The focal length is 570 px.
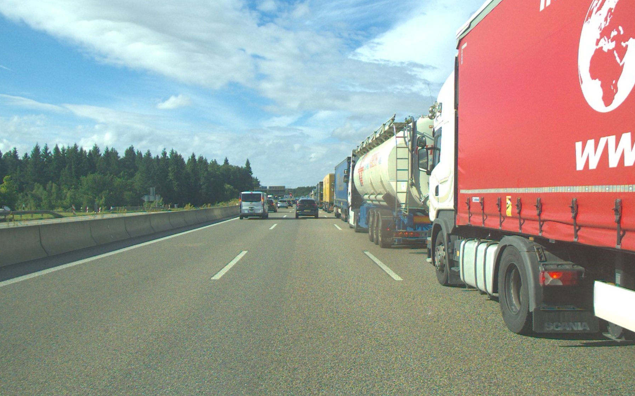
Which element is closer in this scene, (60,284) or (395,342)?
(395,342)

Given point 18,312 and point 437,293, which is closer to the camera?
point 18,312

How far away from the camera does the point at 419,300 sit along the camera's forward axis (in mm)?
8708

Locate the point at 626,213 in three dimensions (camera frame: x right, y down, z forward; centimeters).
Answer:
(238, 12, 441)

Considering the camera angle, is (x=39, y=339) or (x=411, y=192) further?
(x=411, y=192)

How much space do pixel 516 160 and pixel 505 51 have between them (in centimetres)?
135

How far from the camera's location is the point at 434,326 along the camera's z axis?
687 centimetres

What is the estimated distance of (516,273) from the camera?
22.3ft

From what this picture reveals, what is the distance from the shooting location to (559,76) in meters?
5.56

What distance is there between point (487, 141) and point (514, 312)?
2.23 m

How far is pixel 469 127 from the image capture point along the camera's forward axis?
849 centimetres

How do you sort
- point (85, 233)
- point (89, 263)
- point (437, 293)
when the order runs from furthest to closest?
point (85, 233) > point (89, 263) > point (437, 293)

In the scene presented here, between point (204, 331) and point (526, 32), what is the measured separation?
16.1 ft

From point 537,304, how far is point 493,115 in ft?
8.41

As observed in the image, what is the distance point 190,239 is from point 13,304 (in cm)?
1285

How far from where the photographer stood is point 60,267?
12.6 m

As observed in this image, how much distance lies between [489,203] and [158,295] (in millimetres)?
5190

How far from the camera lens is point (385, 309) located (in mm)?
8018

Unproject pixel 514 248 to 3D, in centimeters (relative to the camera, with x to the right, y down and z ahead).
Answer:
(236, 57, 684)

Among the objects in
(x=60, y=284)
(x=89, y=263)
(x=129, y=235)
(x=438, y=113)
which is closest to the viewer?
(x=60, y=284)

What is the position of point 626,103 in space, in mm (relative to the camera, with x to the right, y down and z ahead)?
(2383, -698, 4394)

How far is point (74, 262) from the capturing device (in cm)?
1360

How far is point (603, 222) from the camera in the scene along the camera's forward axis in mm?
4725
